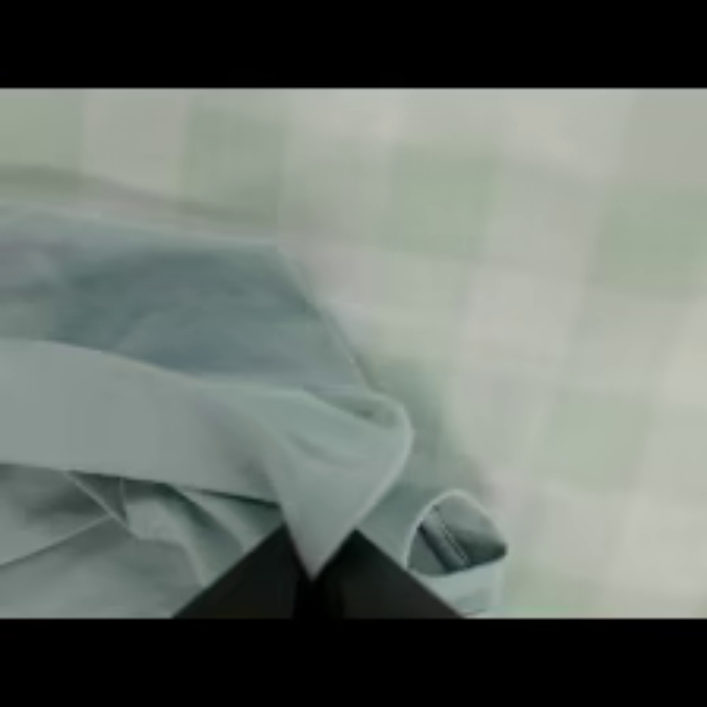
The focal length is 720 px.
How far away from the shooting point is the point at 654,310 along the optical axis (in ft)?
0.91

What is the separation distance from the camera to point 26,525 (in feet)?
0.95

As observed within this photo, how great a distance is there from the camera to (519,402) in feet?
0.95

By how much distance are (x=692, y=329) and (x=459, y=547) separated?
12.4 centimetres

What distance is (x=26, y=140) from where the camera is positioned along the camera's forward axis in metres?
0.28

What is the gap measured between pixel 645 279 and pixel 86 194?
0.714 feet

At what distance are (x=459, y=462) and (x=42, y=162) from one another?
0.673 feet

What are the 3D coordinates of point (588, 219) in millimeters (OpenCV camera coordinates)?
(106, -65, 271)

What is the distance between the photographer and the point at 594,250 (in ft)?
0.90

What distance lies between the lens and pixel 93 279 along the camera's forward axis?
27.9 cm

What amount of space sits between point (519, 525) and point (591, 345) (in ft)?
0.26

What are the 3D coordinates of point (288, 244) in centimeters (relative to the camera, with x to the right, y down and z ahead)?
(-0.7, -5.8, 28.3)

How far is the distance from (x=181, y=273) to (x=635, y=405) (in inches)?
7.30

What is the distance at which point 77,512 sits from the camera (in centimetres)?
29.0

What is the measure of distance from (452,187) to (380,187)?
2.7 cm

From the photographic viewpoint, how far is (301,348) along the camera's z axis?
280mm

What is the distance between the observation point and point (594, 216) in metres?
0.27

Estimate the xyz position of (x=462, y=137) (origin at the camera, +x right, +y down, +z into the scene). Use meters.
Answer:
(0.058, -0.095, 0.269)
